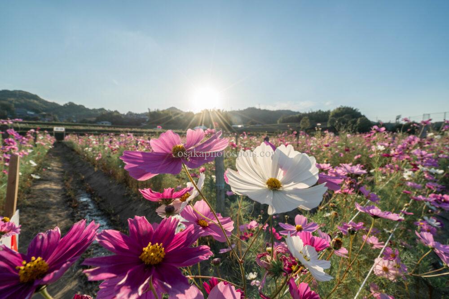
Pick the farther one: pixel (x=140, y=242) or the magenta cosmos flower near (x=173, y=153).
Answer: The magenta cosmos flower near (x=173, y=153)
Taking depth into account, what's the distance between the white cosmos flower near (x=277, y=179) and the magenta cosmos flower near (x=173, y=153)? Round it.
Answer: 0.09 meters
Is the white cosmos flower near (x=277, y=179) more distant from the camera than 0.41 meters?
Answer: No
